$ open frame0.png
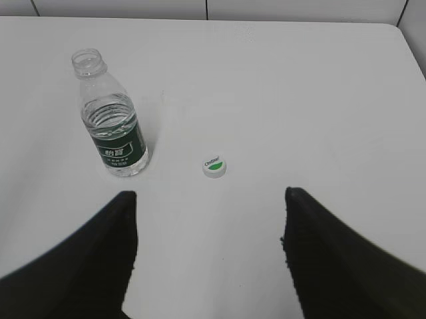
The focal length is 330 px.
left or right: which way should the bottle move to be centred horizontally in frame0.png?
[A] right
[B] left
A
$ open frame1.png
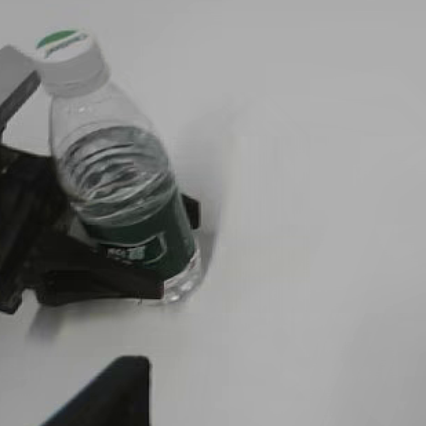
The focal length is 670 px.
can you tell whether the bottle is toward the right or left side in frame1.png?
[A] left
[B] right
A
